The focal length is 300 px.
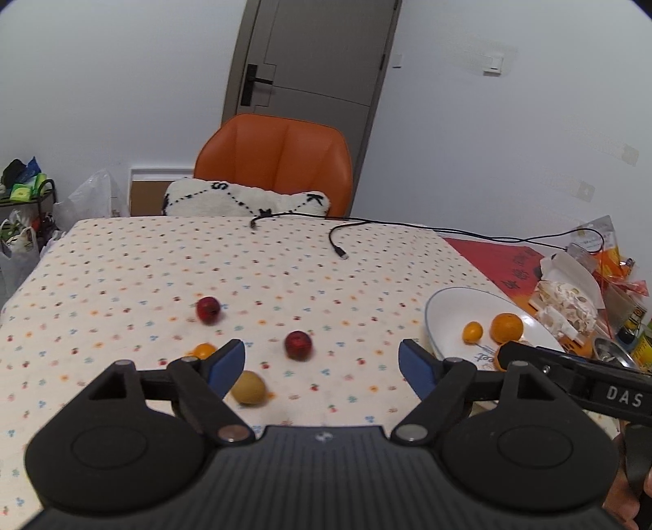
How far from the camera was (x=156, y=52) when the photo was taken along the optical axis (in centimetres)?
106.0

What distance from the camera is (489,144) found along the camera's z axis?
38.00 inches

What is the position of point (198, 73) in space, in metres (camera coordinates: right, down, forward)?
(-0.647, -1.024, 1.222)

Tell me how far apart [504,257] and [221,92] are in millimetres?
1495

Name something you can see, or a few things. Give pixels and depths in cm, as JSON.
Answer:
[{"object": "white plate", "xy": [448, 314], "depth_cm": 33.4}]

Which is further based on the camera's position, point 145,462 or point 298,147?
point 298,147

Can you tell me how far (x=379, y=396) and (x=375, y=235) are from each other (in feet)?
1.205

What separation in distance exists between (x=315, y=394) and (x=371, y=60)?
6.085ft

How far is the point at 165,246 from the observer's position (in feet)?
1.228

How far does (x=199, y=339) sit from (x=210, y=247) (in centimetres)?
17.7

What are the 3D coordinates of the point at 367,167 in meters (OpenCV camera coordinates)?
(0.268, -0.641, 1.772)

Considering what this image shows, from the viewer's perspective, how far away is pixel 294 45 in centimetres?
129.1

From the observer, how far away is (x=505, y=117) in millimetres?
870

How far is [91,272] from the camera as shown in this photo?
0.288 m

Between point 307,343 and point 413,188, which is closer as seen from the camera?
point 307,343

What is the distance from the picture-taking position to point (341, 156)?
843 mm

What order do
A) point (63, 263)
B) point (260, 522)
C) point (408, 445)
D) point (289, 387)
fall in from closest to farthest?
point (260, 522), point (408, 445), point (289, 387), point (63, 263)

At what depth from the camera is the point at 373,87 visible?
1.569 meters
